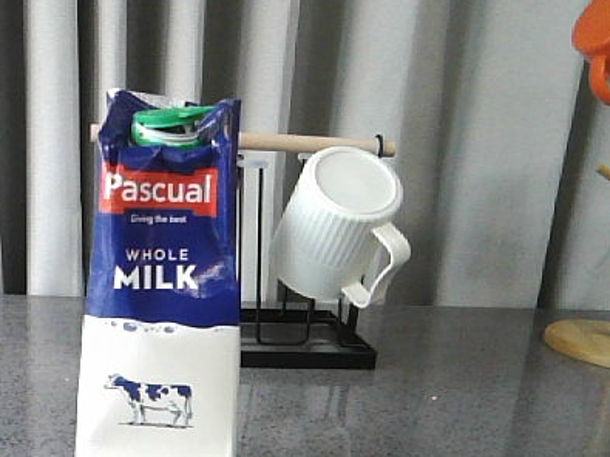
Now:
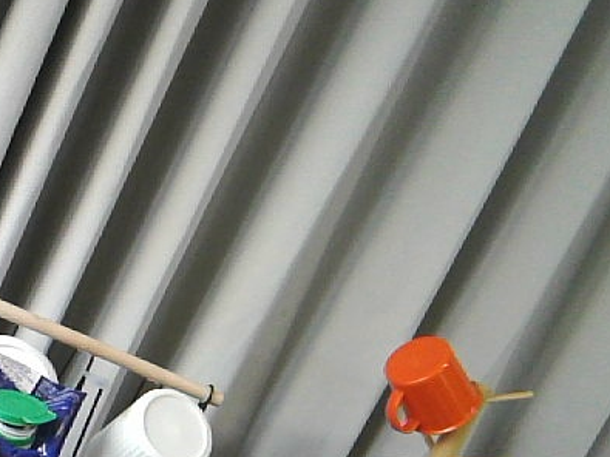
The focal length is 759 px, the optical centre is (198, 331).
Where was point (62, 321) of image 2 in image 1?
hidden
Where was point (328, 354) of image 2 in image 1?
[496, 75]
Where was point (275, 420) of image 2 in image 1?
[461, 175]
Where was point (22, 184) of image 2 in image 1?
[105, 22]
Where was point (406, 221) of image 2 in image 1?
out of view
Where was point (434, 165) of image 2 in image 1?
out of view
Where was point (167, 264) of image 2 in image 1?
[283, 50]
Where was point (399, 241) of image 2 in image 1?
out of view
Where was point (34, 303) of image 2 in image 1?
hidden
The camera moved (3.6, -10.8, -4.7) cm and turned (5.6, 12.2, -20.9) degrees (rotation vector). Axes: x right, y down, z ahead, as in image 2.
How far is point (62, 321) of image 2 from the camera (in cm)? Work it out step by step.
Same point in image 1: hidden, so can't triangulate
Depth by eye ≈ 81.8 cm
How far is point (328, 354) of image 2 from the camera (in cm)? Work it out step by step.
Same point in image 1: (496, 75)
Lens distortion: small
Without the rotation = (496, 75) rotated by (-5.6, -12.2, 20.9) degrees = (372, 252)
Parallax in y = 252 - 354 = -102 px
Pixels from centre = 252 - 331 = -79 px
Depth = (focal length × move down - pixels from centre × move ahead) / parallax = (759 × (-10.8) - (-79) × (-4.7)) / (-102) = (-8197.2 - 371.3) / (-102) = -8568.5 / (-102) = 84.0 cm
